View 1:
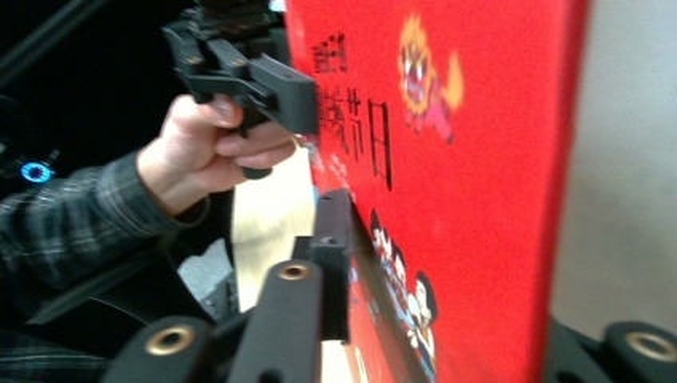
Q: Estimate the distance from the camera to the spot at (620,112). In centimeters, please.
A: 23.5
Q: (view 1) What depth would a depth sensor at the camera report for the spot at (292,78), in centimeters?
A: 14.1
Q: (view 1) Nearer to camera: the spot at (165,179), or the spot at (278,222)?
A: spot at (165,179)
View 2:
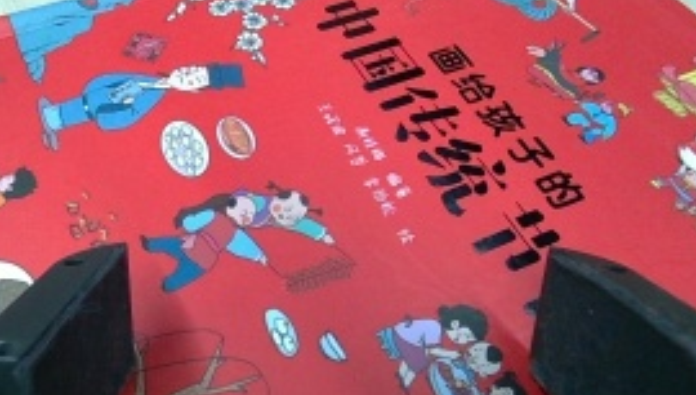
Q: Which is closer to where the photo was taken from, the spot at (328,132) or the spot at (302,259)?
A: spot at (302,259)
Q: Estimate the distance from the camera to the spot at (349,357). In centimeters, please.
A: 10.2
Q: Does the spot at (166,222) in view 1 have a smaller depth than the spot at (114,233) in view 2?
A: No
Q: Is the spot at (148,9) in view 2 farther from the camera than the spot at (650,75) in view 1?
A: No
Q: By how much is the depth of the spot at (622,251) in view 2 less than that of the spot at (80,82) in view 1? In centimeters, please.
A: 80.5
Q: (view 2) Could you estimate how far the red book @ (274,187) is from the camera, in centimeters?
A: 12.3
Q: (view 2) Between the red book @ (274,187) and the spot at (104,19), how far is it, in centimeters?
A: 7.4
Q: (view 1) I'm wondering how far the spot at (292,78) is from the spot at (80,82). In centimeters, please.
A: 106.6
